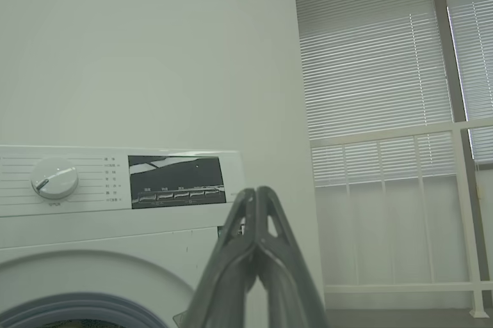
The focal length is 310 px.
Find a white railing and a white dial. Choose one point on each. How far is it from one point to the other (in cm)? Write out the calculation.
White railing: pixel (473, 285), depth ≈ 177.0 cm
White dial: pixel (52, 173), depth ≈ 41.3 cm
Offset in the image plane ≈ 162.9 cm
Depth offset = 177.0 - 41.3 = 135.7 cm
Straight-line distance = sqrt(offset in the image plane^2 + depth offset^2) = sqrt(162.9^2 + 135.7^2) = 212.0 cm
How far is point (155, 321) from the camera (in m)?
0.469
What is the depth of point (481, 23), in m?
1.756
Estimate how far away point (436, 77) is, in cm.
183.8
